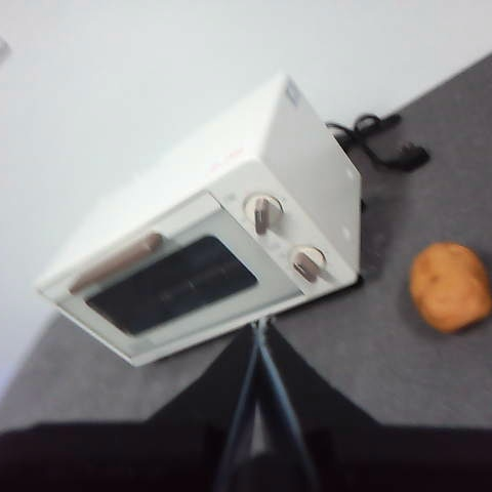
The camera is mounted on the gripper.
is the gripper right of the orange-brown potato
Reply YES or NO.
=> NO
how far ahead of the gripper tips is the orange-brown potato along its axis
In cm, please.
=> 21.7 cm
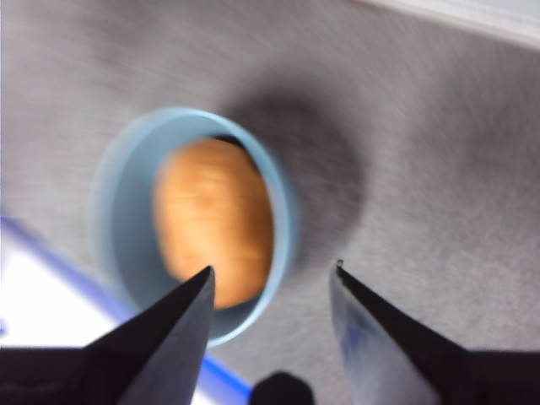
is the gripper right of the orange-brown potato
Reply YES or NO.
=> YES
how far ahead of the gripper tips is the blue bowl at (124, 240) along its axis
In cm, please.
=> 9.0 cm
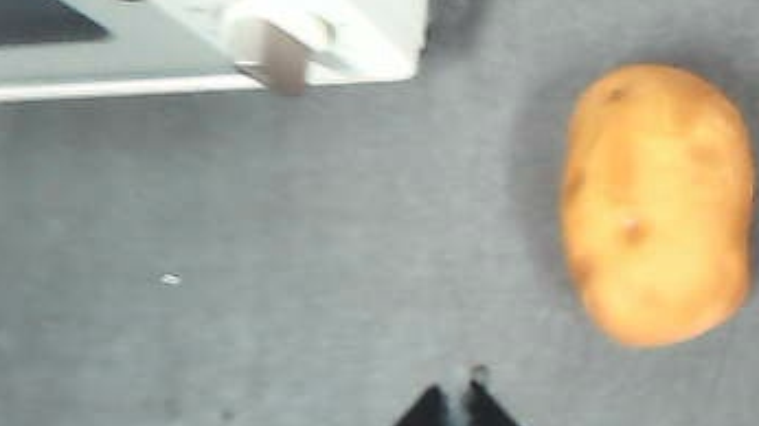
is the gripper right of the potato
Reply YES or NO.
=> NO
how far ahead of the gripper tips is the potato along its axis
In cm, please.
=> 16.4 cm
